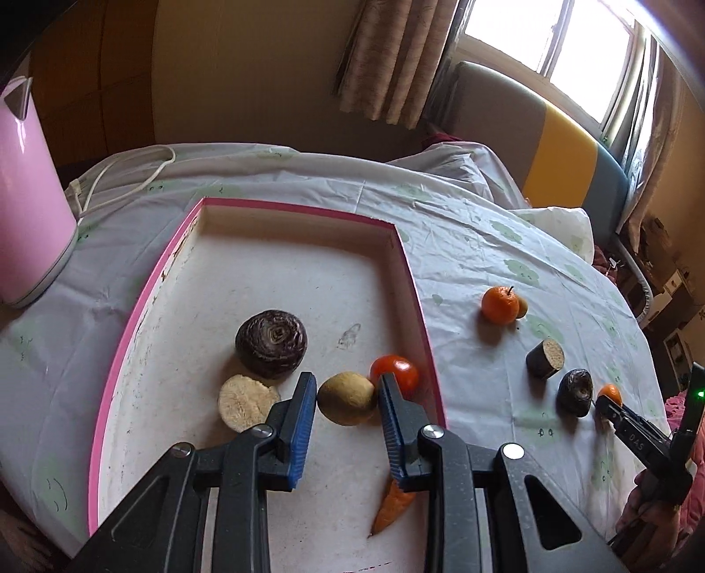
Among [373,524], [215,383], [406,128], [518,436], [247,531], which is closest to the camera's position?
[247,531]

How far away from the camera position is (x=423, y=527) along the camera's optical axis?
11.6 centimetres

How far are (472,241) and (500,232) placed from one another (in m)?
0.088

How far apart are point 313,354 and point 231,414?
0.071 metres

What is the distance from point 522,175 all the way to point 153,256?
46.18 inches

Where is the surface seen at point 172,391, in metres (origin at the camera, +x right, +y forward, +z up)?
(-0.106, 0.134, -0.051)

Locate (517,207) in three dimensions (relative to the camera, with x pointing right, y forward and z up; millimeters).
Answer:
(511, 650, 299)

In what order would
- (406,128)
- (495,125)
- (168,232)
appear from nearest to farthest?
(168,232)
(495,125)
(406,128)

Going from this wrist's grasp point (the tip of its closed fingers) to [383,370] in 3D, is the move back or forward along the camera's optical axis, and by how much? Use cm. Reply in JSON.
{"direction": "forward", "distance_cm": 2.5}

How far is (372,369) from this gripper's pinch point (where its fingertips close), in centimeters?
3.4

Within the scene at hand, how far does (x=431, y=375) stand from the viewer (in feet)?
0.508

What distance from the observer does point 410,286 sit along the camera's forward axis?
0.654 ft

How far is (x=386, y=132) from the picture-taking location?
931 mm

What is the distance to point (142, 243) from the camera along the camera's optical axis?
202 millimetres

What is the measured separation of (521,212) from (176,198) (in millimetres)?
721

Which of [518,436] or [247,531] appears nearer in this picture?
[247,531]

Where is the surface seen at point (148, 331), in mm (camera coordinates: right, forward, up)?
(-132, 144, -16)

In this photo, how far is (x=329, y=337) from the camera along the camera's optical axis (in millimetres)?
186

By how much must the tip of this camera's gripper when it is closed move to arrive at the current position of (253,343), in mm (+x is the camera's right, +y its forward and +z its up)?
(-51, 12, 15)

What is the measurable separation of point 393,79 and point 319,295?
36.89 inches

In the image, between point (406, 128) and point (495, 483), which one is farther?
point (406, 128)

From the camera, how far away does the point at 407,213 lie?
12.55 inches

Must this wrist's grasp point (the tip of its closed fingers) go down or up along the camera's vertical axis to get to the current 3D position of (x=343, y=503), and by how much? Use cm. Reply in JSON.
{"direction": "down", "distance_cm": 7.2}

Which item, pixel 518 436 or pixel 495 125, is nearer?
pixel 518 436

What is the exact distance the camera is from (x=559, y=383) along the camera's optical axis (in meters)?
0.209

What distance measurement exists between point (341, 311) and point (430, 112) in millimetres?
1090

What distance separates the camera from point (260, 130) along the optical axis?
1025 mm
